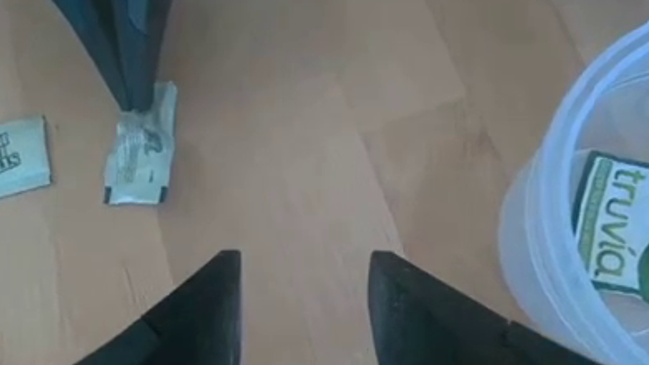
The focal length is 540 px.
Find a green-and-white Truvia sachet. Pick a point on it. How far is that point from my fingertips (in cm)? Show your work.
Where the fingertips would meet: at (298, 285), depth ≈ 10.9 cm
Green-and-white Truvia sachet: at (636, 223), depth ≈ 19.7 cm
Forward = object depth − fingertip depth = 19.7 − 10.9 = 8.8 cm
Right of the fingertips ≈ 13.4 cm
Down from the fingertips ≈ -0.8 cm
Straight-line distance = √(forward² + right² + down²) = √(8.8² + 13.4² + (-0.8)²) = 16.1 cm
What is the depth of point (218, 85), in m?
0.24
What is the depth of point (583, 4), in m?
0.23
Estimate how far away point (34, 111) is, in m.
0.25
